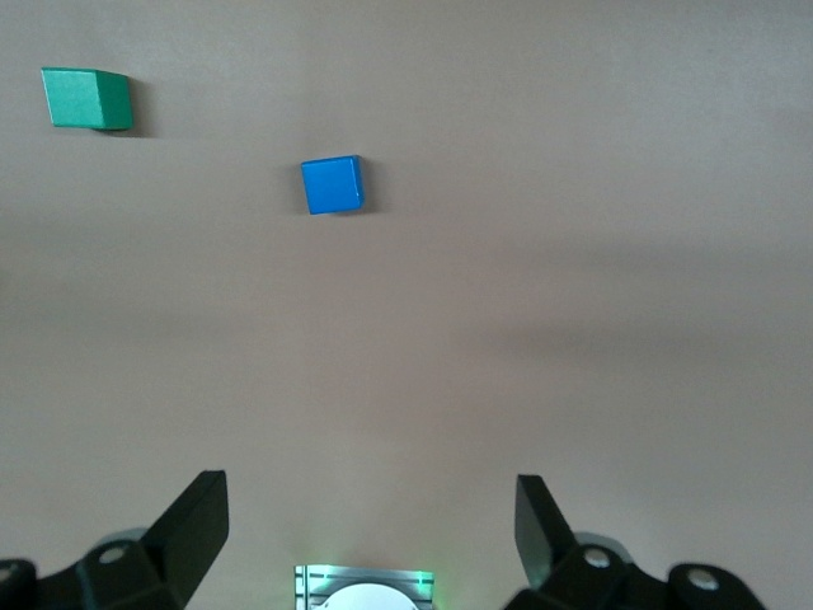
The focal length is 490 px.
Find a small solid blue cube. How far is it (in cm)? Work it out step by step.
Position in the image: (334, 184)
Endpoints: (304, 189), (362, 182)
Apparent size = sqrt((362 - 304)^2 + (189 - 182)^2) = 58 px
True size: about 5.6 cm
Depth = focal length * true size / apparent size = 490 * 5.6 / 58 = 47.3 cm
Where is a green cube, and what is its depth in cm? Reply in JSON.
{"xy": [87, 99], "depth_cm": 43.7}
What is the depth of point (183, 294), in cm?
55.0
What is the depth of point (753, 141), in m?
0.49
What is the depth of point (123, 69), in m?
0.47
